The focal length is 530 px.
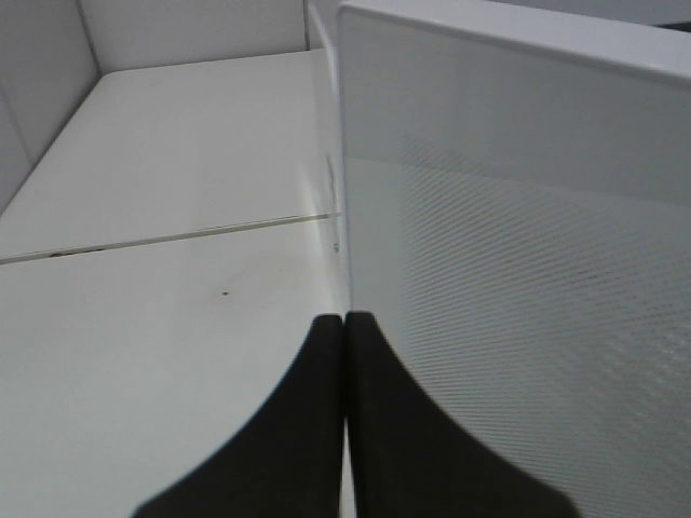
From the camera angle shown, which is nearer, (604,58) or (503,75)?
(604,58)

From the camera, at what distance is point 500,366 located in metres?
0.22

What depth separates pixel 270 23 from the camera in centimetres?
103.4

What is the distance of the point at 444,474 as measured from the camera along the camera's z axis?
0.06 metres

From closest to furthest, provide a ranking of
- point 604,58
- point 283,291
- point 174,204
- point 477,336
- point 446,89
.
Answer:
point 604,58 < point 446,89 < point 477,336 < point 283,291 < point 174,204

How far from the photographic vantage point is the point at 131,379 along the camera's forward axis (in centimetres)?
39.8

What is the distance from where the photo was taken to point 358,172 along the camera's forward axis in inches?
10.28

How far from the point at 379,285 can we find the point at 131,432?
0.21 meters

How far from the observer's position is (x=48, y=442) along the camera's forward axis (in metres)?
0.36

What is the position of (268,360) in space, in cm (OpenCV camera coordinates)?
(-5.7, 9.5, 40.3)

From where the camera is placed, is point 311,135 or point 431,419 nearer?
point 431,419

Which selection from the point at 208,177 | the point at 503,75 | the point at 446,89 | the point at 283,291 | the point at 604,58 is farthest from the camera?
the point at 208,177

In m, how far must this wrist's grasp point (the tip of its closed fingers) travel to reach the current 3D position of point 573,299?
0.10

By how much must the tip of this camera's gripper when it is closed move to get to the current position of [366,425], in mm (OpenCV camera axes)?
(3, -4, -44)

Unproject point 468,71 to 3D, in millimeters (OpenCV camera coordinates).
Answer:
(41, -54, 177)

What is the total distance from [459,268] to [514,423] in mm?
72

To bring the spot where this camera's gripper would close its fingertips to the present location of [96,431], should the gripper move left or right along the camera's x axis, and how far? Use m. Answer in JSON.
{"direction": "left", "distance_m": 0.165}

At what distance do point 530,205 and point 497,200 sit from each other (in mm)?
14

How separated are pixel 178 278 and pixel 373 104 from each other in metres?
0.33

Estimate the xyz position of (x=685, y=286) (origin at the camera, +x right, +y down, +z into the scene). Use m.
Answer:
(0.093, 0.014, 0.146)

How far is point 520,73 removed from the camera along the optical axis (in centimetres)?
16.0

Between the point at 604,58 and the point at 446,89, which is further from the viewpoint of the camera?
the point at 446,89

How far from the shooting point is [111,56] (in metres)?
1.02

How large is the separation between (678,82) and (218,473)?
0.13 metres

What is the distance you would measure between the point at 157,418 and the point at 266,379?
7.7 centimetres

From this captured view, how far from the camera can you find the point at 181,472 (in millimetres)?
331

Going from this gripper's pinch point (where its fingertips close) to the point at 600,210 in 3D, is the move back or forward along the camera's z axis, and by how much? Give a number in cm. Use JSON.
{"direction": "forward", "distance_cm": 3.7}
